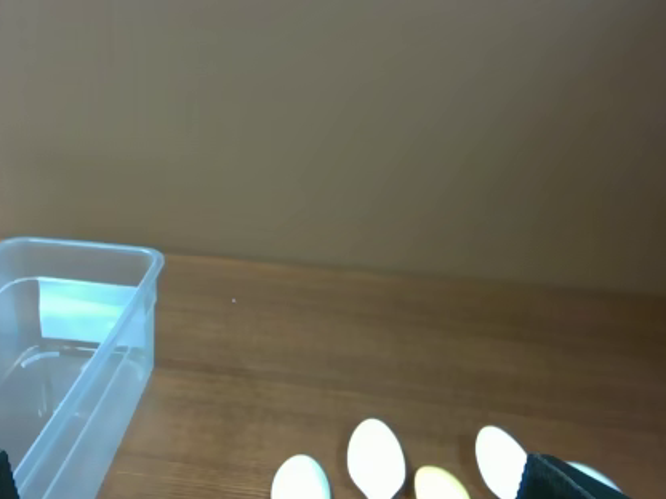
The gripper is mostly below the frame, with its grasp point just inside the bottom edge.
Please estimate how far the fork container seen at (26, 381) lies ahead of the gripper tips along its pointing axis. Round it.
Around 26 cm
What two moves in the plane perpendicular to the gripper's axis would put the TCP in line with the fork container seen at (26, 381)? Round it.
19 cm to the left, 16 cm down
